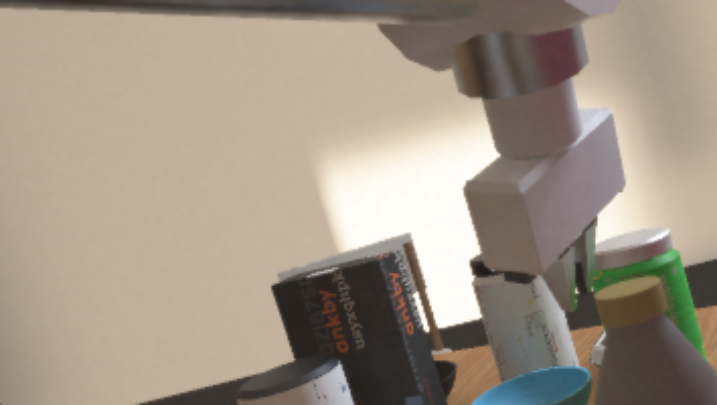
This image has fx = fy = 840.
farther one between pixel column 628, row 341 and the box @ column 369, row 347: The box @ column 369, row 347.
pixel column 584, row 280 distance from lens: 55.0 centimeters.
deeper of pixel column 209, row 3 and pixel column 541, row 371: Pixel column 541, row 371.
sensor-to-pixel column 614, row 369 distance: 34.2 centimeters.
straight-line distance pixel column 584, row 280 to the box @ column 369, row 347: 19.1 centimeters.
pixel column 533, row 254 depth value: 47.7 centimeters.
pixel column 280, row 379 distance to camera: 60.8 centimeters.
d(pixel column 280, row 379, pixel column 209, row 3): 32.0 centimeters.
